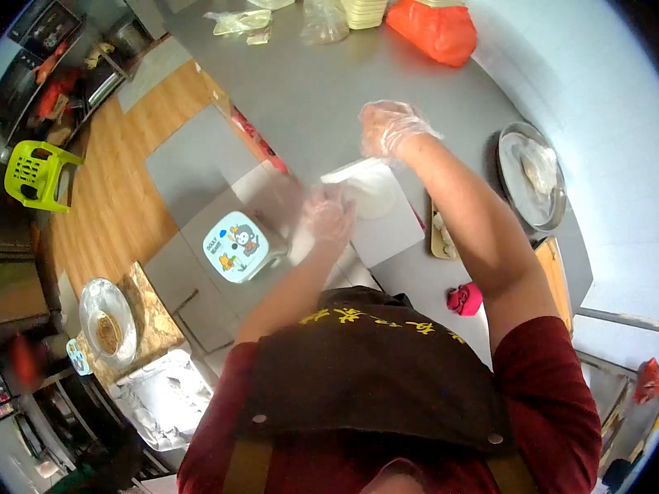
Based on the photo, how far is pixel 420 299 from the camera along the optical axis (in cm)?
61.8

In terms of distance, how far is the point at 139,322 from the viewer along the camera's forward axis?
76.4 cm

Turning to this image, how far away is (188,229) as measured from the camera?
1329mm

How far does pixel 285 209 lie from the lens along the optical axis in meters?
1.285

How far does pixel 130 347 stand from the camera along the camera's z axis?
72.5 centimetres

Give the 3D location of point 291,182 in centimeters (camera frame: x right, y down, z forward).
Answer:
(-19.5, -33.9, 128.5)

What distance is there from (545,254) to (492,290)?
23.33 inches

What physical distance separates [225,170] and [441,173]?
130.5cm

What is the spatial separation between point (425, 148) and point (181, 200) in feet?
4.877

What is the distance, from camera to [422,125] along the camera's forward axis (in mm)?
249

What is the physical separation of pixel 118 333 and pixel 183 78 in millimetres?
1615

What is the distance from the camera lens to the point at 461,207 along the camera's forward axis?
236mm

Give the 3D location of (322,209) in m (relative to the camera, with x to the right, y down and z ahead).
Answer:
(-0.013, -0.073, 0.483)

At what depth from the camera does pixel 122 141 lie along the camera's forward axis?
1.272m

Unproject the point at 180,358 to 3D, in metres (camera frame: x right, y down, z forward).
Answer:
(-0.538, 0.400, 0.737)

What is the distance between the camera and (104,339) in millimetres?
690

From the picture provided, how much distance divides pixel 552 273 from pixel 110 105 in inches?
121.39

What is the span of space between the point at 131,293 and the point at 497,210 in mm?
1118
